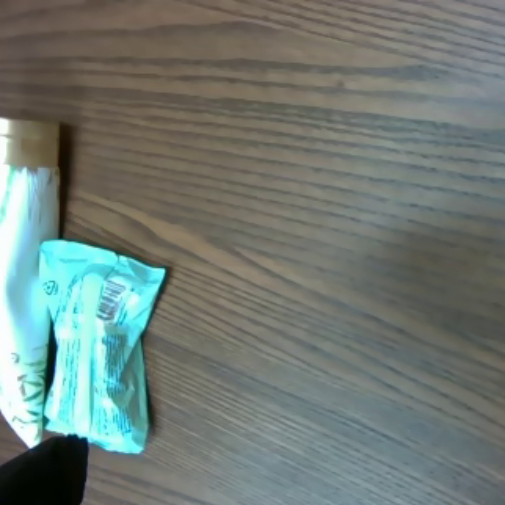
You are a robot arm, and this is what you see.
Turn this picture upside down. Is the teal packet at pixel (x=99, y=345) then on the right or left of the gold cap at pixel (x=14, y=143)? -> left
To get the teal packet at pixel (x=99, y=345) out of the picture by the longest sideways route, do I slide it right or left? -> right
